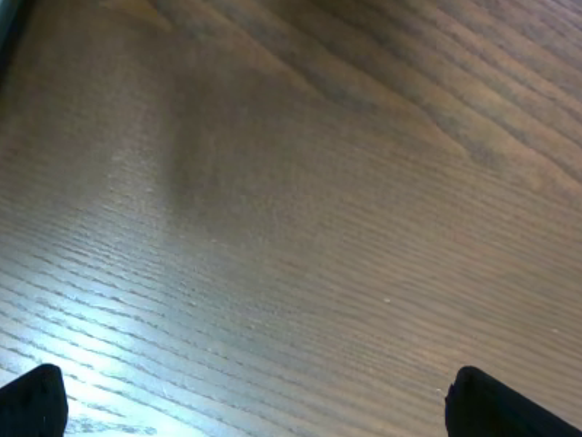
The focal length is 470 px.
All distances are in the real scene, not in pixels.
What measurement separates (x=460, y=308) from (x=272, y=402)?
111 mm

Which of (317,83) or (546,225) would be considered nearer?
(317,83)

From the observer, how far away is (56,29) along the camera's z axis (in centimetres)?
20.6

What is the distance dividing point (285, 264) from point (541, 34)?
18.1 centimetres

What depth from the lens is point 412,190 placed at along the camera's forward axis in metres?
0.248

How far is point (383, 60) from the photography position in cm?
24.0

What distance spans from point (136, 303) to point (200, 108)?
98mm

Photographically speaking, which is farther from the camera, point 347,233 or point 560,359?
point 560,359

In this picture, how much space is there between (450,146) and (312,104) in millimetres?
76

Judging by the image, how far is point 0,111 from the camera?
0.203m

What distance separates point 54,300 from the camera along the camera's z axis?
8.39 inches

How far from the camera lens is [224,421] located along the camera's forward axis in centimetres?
23.5

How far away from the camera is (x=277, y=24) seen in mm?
228

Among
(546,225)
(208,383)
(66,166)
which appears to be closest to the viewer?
(66,166)

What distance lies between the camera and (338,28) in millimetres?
234

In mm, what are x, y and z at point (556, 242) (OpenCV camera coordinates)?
(144, 13, 269)

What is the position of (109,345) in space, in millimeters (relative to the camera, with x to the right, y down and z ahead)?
(-87, 61, 220)

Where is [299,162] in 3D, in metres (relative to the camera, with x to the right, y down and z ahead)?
(0.003, -0.027, 0.234)

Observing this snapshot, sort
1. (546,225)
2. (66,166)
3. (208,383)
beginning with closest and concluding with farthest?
(66,166) < (208,383) < (546,225)

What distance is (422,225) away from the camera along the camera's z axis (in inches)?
9.87

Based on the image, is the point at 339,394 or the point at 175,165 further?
the point at 339,394

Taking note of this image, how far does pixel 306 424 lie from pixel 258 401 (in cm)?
2.9

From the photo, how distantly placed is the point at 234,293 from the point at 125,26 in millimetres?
135
